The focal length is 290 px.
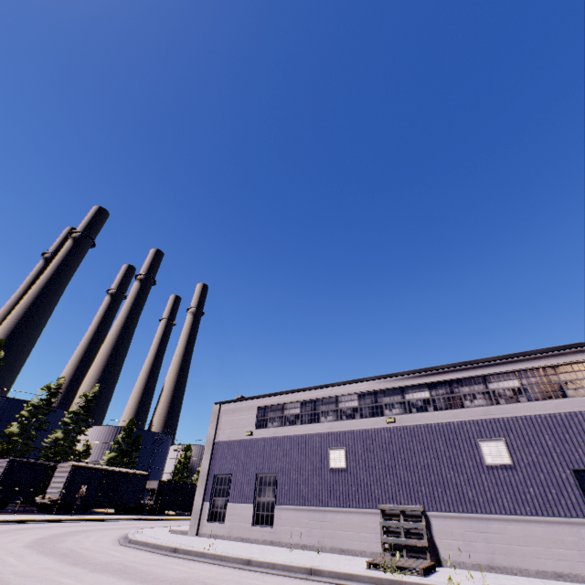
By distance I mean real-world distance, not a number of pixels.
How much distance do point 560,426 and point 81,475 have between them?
46501 millimetres

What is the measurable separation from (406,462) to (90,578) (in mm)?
12540

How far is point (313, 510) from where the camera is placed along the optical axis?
1502cm

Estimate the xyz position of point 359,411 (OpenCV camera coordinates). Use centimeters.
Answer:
(380, 675, 1656)

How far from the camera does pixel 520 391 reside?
1320 cm

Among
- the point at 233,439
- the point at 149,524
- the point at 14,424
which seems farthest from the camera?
the point at 14,424

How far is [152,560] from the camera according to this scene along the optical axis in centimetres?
1141

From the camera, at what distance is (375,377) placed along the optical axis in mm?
16812

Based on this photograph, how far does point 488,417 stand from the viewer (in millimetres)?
13211

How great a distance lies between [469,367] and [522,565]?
733 cm

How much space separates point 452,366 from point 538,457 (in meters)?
4.63

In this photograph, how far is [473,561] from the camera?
439 inches

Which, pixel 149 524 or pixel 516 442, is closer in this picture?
pixel 516 442

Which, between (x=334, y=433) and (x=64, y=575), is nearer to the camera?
(x=64, y=575)

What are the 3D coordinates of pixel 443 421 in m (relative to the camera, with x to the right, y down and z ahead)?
(7.26, 6.20, 14.03)

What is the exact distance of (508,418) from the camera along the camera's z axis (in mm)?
12820

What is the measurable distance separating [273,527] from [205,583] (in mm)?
8320

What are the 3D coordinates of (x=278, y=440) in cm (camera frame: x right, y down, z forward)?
(-88, 916, 1816)

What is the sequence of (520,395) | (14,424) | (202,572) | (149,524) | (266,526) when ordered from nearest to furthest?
(202,572) < (520,395) < (266,526) < (149,524) < (14,424)

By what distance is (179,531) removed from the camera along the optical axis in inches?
727

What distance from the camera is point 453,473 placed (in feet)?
42.0

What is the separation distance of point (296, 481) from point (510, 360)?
41.6ft

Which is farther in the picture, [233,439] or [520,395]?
[233,439]
